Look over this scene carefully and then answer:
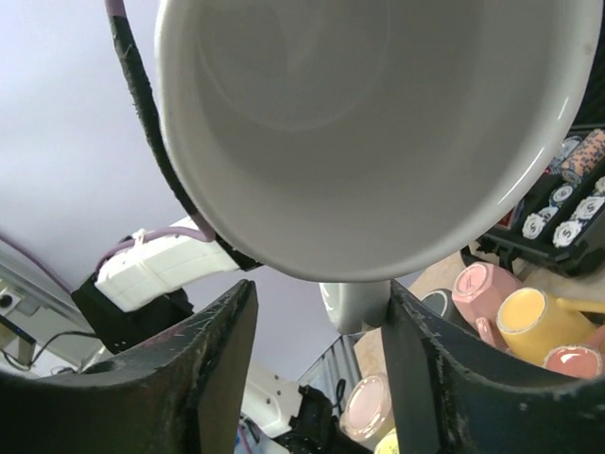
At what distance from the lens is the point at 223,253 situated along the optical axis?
368 millimetres

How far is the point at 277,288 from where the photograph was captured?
856mm

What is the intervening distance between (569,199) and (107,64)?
758 millimetres

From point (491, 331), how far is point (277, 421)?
0.29 m

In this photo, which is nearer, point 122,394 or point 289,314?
point 122,394

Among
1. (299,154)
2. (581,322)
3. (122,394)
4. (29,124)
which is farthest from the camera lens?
(29,124)

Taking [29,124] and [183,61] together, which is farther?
[29,124]

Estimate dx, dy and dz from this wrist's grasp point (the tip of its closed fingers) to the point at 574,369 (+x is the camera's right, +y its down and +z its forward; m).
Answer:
(0.212, 0.092, 0.161)

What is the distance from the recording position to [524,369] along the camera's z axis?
0.229 ft

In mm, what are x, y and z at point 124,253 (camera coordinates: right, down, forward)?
(-186, 28, 438)

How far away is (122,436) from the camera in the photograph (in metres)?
0.06

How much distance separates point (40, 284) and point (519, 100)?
881 mm

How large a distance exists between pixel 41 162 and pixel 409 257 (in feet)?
2.75

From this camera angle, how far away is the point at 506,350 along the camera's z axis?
438mm

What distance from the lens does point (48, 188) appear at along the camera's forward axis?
77.5cm

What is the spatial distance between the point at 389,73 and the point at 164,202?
73.1 centimetres

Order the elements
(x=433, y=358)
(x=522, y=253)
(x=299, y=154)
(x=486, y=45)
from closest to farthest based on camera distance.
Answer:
(x=433, y=358) < (x=486, y=45) < (x=299, y=154) < (x=522, y=253)

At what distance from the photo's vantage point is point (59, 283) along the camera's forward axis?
2.691 ft

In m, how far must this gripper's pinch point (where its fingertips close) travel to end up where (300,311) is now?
0.75

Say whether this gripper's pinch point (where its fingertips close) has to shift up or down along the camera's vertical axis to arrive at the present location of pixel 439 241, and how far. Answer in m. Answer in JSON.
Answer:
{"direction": "up", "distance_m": 0.018}

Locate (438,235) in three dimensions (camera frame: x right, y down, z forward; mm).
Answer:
(33, 2, 97)

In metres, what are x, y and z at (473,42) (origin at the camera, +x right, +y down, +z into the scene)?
(0.044, -0.048, 0.103)

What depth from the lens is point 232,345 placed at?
0.10 metres

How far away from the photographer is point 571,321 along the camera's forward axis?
1.212 ft

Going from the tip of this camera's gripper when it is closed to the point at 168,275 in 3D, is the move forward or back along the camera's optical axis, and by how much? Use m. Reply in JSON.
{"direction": "forward", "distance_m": 0.268}

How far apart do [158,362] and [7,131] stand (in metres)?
0.85

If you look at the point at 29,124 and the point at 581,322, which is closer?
the point at 581,322
